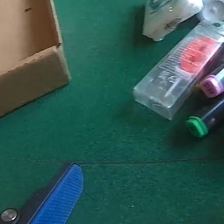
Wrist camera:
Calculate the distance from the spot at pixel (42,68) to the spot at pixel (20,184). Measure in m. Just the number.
0.085
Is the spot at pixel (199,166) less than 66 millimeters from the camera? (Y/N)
N
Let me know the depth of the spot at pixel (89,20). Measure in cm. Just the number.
24.6
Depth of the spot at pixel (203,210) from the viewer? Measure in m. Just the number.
0.119
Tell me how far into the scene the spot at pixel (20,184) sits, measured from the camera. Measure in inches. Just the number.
6.1
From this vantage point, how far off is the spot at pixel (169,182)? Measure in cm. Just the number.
13.3
